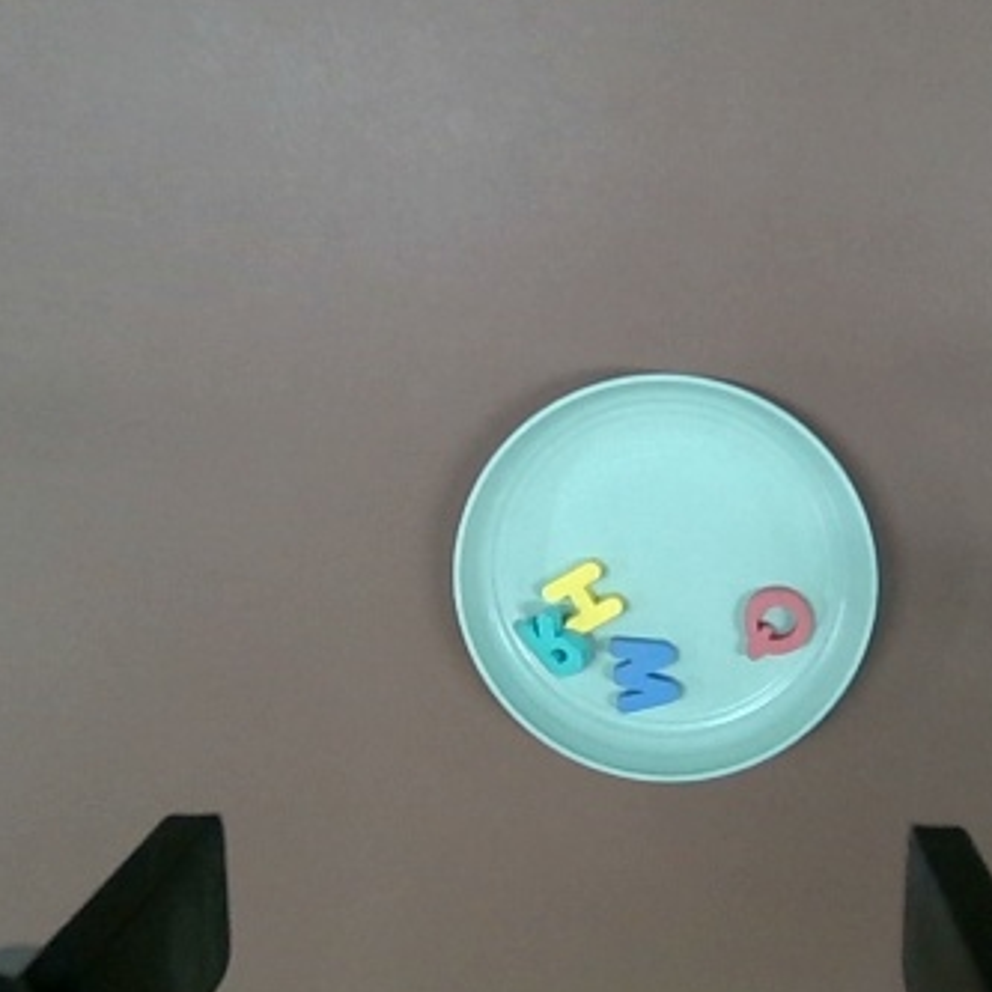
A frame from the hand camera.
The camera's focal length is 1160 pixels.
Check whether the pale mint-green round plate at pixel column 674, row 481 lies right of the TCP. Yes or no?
yes

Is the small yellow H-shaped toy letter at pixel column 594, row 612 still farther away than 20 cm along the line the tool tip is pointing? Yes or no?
yes

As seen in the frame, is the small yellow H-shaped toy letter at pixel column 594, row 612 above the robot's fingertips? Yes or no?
Yes.

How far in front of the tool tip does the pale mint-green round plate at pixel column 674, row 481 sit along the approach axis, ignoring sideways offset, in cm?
39.6 cm from the fingertips.

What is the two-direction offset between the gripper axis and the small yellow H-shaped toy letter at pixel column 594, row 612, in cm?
Move 1.3 cm left and 5.3 cm down.

